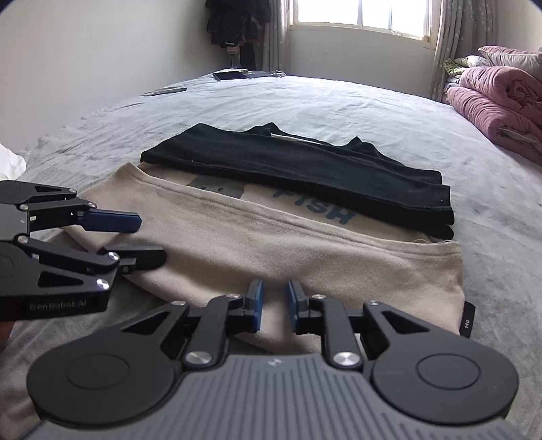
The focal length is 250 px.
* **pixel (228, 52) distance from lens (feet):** 6.7
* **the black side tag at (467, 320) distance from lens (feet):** 0.4
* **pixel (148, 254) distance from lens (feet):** 0.5
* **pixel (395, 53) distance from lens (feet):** 5.7
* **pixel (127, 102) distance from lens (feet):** 2.9
